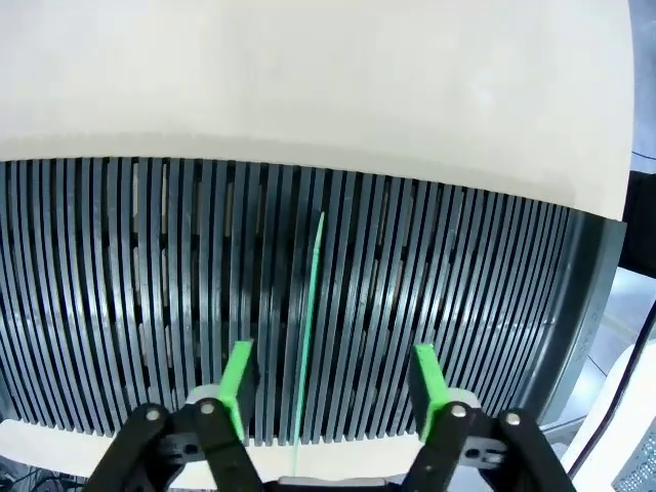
Which of the two, point x=597, y=249 or point x=75, y=50, is further from the camera?
Answer: point x=597, y=249
How far away does the long black ribbed slotted rack at x=124, y=309 sit from the point where this was shot? Measure in millimeters.
Answer: about 178 millimeters
Which of point x=54, y=269 and point x=440, y=435 is at the greater distance from the camera?
Answer: point x=54, y=269
Who's closer to the camera, point x=57, y=356 or point x=510, y=262?
Answer: point x=57, y=356
Depth of the thin green rectangular circuit board at x=309, y=328 from the viewer? Measure in millimeters.
Answer: about 198 millimeters
From where this photo was taken, how far away is point x=251, y=295? Measure in millimeters.
Answer: about 193 millimeters
Estimate the distance that separates point x=251, y=295 and the long black ribbed slotted rack at x=124, y=309. Measure in millimeters.
Answer: about 72 millimeters
